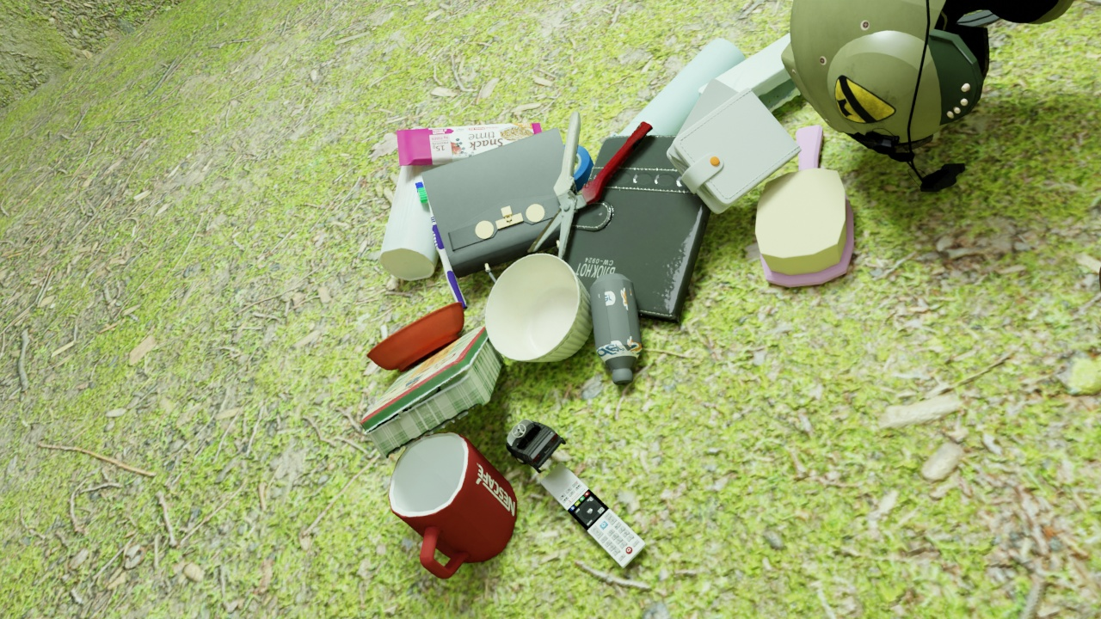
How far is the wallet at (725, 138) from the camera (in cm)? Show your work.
Edges: (681, 182), (769, 110)
Real span parallel to the image plane ≈ 11.6 cm
Span in the image = √((769 − 681)² + (182 − 110)²) = 114 px
Focal length ≈ 790 px
Depth = focal length × real span / span in the image = 790 × 11.6 / 114 = 80.4 cm
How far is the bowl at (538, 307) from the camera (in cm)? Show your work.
Edges: (538, 253), (538, 362)
Real span parallel to the image plane ≈ 11.5 cm
Span in the image = 362 − 253 = 109 px
Depth = focal length × real span / span in the image = 790 × 11.5 / 109 = 83.3 cm
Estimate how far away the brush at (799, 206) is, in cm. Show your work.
Edges: (800, 128), (825, 282)
Real span parallel to the image plane ≈ 16.1 cm
Span in the image = √((825 − 800)² + (282 − 128)²) = 156 px
Depth = focal length × real span / span in the image = 790 × 16.1 / 156 = 81.5 cm
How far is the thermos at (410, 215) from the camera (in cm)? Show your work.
Edges: (408, 129), (408, 281)
Real span parallel to the image plane ≈ 20.6 cm
Span in the image = 281 − 129 = 152 px
Depth = focal length × real span / span in the image = 790 × 20.6 / 152 = 107.1 cm
